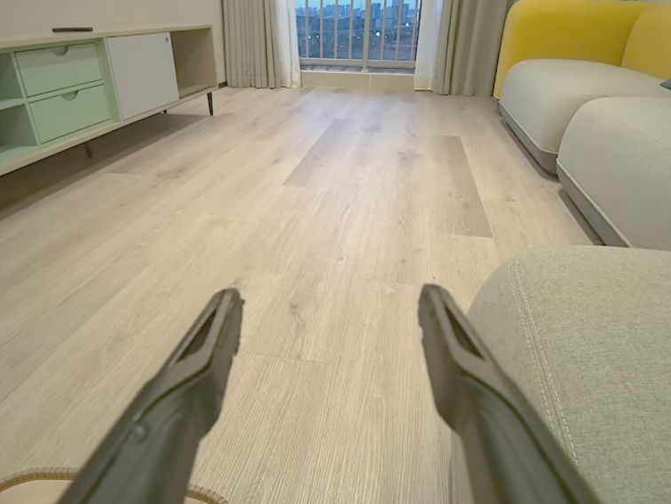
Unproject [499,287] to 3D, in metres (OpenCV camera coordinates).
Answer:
(0.177, 0.039, 0.486)

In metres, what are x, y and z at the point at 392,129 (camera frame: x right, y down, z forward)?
(0.314, -0.669, 2.408)

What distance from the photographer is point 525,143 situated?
200.6 centimetres

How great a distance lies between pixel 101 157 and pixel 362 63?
8.156 ft

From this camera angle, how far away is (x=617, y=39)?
2.404 metres

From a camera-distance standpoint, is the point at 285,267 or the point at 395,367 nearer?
the point at 395,367

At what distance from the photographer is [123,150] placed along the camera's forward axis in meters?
1.996

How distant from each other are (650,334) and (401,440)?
44.0 cm

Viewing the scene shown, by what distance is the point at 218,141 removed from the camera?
85.27 inches

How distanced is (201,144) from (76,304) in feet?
4.225

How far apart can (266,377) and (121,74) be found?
1.497 meters

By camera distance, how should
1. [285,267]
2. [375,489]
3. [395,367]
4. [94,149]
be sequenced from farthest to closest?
[94,149] → [285,267] → [395,367] → [375,489]

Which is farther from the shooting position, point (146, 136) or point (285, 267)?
point (146, 136)

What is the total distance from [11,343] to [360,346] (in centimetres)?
69.3

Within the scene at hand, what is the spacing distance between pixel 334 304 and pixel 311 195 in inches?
25.55

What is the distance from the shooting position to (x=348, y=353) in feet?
2.837

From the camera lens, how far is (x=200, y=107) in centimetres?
285.1

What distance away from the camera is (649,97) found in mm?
1394

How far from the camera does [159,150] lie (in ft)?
6.587

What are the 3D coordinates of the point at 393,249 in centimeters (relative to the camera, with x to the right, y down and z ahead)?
(15.9, -0.7, 122.3)

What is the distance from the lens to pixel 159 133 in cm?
226.7

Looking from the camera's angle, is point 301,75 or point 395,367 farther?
point 301,75

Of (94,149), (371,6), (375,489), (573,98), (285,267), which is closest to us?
(375,489)
